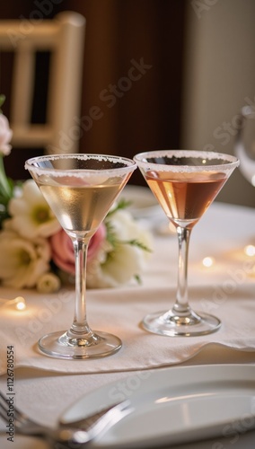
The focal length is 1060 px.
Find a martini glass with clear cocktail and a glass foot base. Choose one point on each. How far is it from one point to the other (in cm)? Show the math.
Martini glass with clear cocktail: at (81, 220), depth ≈ 90.6 cm
Glass foot base: at (79, 346), depth ≈ 90.8 cm
Difference in the image plane ≈ 10.8 cm
Depth difference = 90.8 - 90.6 = 0.2 cm
Total distance = √(difference in the image plane² + depth difference²) = √(10.8² + 0.2²) = 10.8 cm
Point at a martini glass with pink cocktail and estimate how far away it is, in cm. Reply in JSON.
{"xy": [184, 211], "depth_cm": 96.8}
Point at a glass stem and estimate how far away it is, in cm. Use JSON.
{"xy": [80, 288], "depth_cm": 91.3}
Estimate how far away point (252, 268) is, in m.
1.136
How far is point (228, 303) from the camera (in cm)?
101.9
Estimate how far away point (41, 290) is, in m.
1.051
